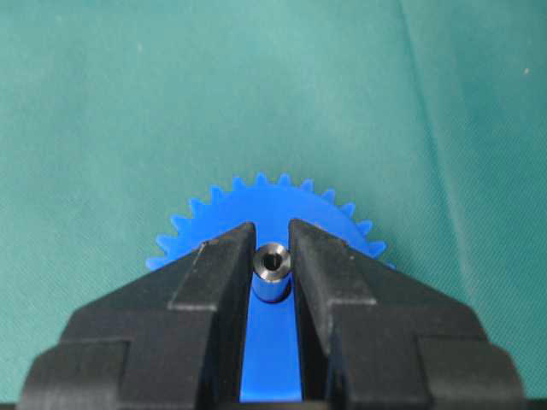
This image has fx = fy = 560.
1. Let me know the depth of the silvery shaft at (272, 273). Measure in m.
From where the picture was taken, the silvery shaft at (272, 273) is about 0.146 metres away.
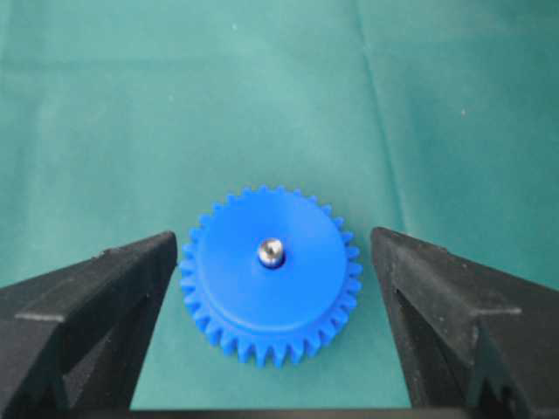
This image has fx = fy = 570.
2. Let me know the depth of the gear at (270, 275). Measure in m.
From where the picture was taken, the gear at (270, 275) is about 0.270 metres away.
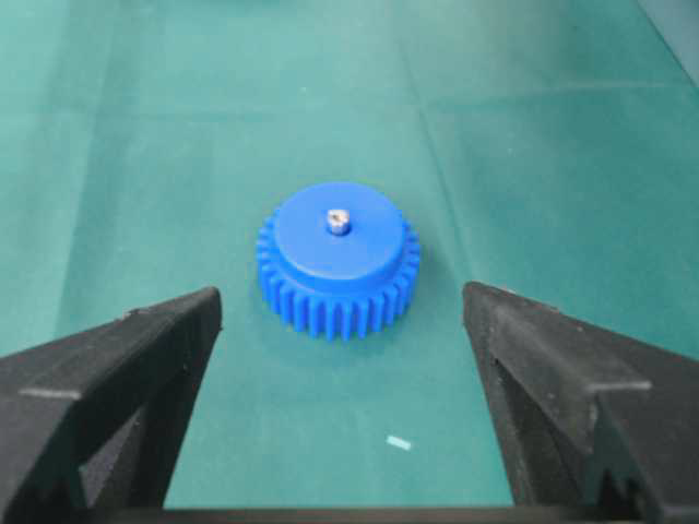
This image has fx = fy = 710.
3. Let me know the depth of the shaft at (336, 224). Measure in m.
From where the picture was taken, the shaft at (336, 224) is about 0.379 metres away.
